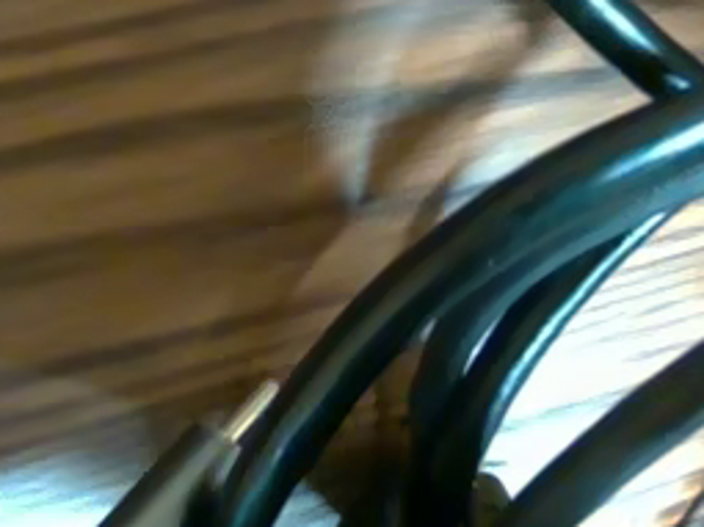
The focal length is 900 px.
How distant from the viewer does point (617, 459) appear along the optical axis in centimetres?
6.7

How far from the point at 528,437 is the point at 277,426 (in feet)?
0.106

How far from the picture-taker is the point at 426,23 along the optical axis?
7.4 centimetres

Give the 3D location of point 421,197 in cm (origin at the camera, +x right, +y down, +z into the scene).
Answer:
(0.6, -0.6, 8.2)

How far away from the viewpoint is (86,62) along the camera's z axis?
6.9 cm

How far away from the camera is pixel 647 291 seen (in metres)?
0.093

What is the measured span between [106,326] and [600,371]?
5.1 centimetres

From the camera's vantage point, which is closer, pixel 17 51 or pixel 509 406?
pixel 17 51

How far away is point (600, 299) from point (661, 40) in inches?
1.19

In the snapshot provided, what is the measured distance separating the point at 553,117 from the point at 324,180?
0.071 feet

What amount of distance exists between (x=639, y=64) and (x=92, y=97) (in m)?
0.044

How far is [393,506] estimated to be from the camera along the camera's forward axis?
0.278 feet

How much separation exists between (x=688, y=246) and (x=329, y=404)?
1.64 inches

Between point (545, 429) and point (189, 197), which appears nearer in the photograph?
point (189, 197)

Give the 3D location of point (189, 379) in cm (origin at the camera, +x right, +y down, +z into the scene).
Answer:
(-1.5, 1.0, 8.5)

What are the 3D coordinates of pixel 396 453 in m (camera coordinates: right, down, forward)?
(0.005, 0.019, 0.093)

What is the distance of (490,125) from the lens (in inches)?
3.13

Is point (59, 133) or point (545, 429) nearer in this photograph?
point (59, 133)

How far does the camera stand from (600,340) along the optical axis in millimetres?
95

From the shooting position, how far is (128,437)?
0.087 m

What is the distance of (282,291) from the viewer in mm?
83
